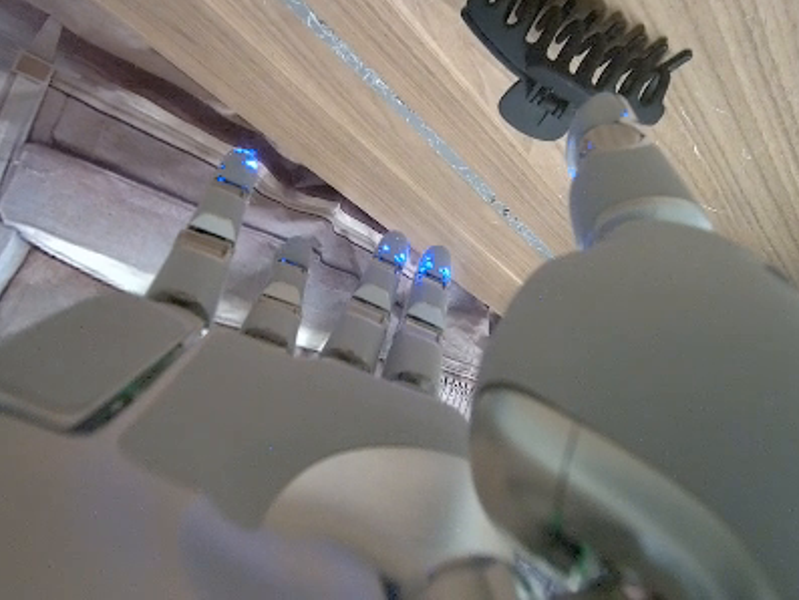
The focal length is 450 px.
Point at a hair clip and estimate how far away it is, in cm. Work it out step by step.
Pixel: (568, 55)
Endpoints: (464, 5), (657, 122)
Size in the image = sqrt((657 - 464)**2 + (122 - 5)**2) = 226 px
Actual size ~ 10.8 cm
Distance = focal length * actual size / size in the image = 450 * 10.8 / 226 = 21.5 cm
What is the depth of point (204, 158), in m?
0.508
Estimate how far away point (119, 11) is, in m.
0.447
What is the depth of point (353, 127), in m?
0.447
